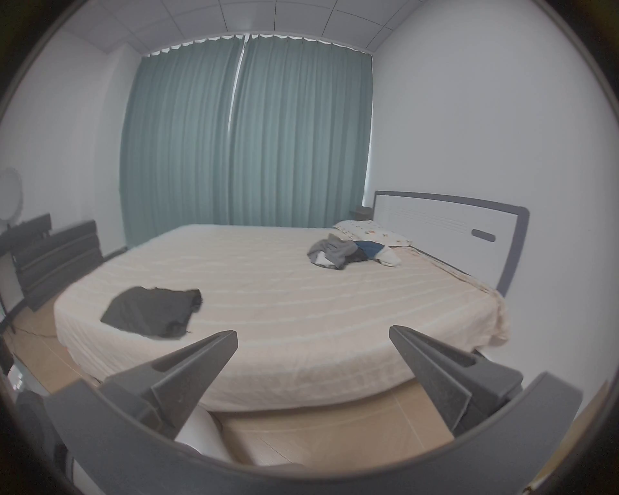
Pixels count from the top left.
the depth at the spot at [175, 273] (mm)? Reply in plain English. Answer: The camera sees the spot at [175, 273] at a depth of 605 millimeters.
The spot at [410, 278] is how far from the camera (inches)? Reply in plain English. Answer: The spot at [410, 278] has a depth from the camera of 29.1 inches.
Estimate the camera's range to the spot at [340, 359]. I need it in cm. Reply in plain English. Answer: Measured from the camera, the spot at [340, 359] is 34.9 centimeters away.
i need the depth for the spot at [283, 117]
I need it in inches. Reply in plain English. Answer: The spot at [283, 117] is at a depth of 62.7 inches.
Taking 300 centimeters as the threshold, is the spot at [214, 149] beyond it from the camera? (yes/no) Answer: No
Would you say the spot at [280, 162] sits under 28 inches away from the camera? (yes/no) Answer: No
